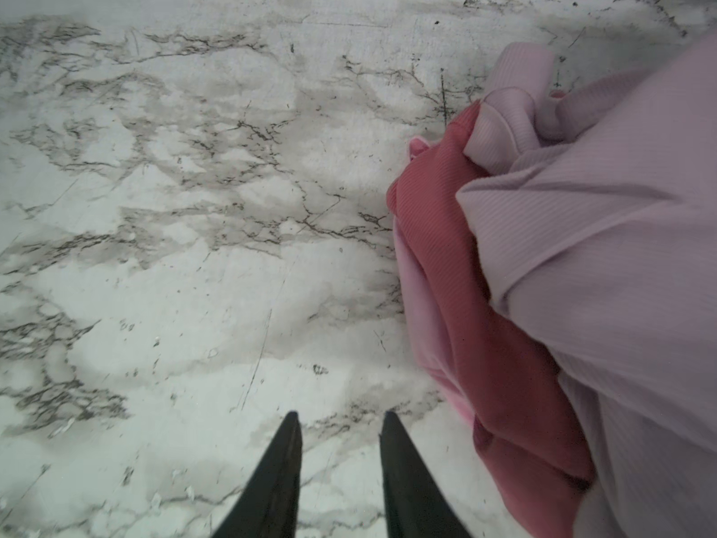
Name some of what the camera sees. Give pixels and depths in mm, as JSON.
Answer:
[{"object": "rose-red cloth", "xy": [461, 279], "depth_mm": 133}]

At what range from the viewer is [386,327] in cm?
17.9

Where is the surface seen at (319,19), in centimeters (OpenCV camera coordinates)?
(-3.1, -18.4, 22.9)

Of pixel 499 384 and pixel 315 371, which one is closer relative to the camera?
pixel 499 384

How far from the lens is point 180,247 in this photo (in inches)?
7.45

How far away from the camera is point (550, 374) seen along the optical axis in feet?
0.393

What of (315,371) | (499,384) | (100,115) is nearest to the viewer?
(499,384)

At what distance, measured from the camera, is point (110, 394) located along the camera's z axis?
6.70 inches

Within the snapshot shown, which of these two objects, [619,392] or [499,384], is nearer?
[619,392]

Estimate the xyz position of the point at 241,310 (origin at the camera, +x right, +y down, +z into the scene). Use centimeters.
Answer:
(-7.2, 2.3, 18.1)

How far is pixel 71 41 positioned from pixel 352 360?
323 mm

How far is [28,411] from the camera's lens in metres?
0.168

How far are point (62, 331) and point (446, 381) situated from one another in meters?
0.231

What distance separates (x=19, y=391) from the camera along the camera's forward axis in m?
0.170

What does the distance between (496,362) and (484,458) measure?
0.043 meters

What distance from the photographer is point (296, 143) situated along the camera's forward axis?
205mm

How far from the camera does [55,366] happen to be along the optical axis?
6.82 inches

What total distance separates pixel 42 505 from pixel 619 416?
267mm
